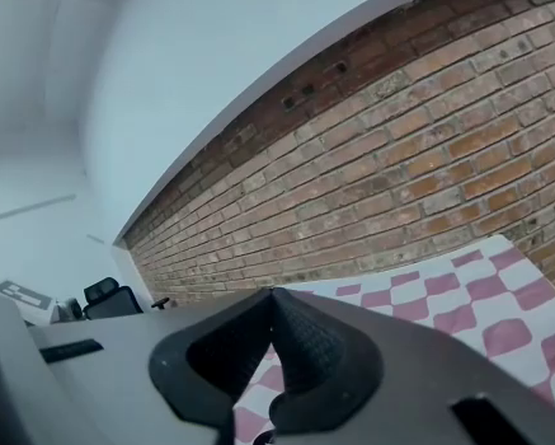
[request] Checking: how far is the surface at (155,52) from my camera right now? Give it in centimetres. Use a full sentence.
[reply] The distance between the lens and the surface at (155,52) is 57.1 cm.
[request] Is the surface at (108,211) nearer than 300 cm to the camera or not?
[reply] yes
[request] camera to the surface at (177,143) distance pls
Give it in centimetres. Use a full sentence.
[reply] The surface at (177,143) lies at roughly 65.8 cm from the camera.
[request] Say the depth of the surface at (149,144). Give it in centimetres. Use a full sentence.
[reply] Relative to the camera, the surface at (149,144) sits at a depth of 76.8 cm.
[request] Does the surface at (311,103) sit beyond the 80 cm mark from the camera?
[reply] no
